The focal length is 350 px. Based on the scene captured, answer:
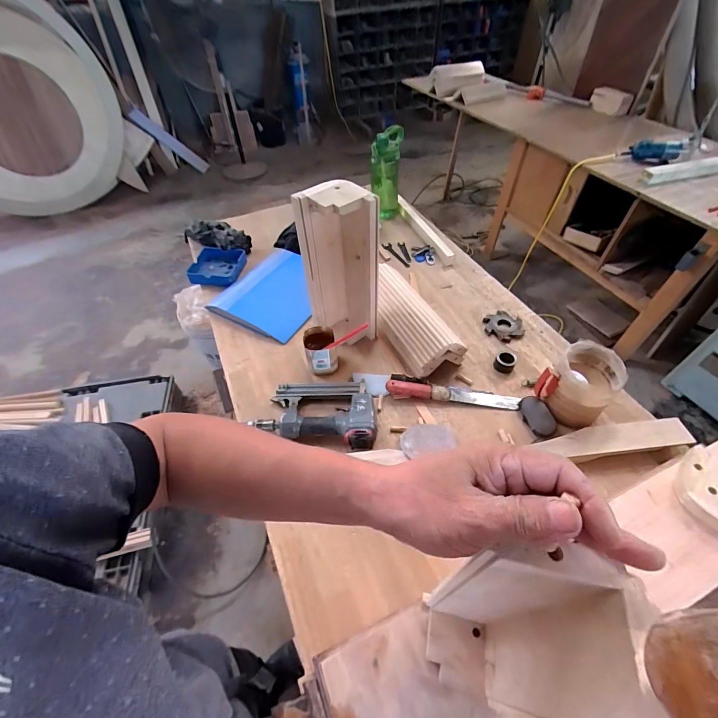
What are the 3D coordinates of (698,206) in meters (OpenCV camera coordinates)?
(1.227, -0.552, 1.276)

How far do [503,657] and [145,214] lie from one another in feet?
9.150

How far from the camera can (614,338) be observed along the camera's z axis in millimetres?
1863

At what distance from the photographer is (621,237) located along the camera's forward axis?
1612 mm

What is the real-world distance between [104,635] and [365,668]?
0.369m

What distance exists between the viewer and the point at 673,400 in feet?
5.384

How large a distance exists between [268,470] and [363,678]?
0.369 m

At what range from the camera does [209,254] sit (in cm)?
108.3

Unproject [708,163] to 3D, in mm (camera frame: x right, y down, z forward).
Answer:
(1416, -792, 1431)

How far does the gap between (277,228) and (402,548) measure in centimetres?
101.9

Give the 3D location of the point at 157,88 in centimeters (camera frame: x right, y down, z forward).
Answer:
(-101.2, -135.9, 177.7)

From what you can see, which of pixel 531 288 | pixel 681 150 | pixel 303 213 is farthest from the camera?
pixel 531 288

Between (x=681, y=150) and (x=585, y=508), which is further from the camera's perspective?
(x=681, y=150)

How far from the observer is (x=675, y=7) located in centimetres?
169.3

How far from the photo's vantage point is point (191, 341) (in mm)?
1790

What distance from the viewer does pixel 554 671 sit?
279mm

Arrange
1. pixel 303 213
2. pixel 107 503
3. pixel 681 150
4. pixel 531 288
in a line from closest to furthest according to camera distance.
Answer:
pixel 107 503 → pixel 303 213 → pixel 681 150 → pixel 531 288

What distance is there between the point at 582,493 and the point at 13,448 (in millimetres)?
345

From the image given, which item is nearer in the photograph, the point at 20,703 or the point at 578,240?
the point at 20,703

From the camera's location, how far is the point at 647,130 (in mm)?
1808

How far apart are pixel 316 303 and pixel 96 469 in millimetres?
683

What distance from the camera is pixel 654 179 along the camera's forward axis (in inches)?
54.87

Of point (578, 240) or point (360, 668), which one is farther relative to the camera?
point (578, 240)
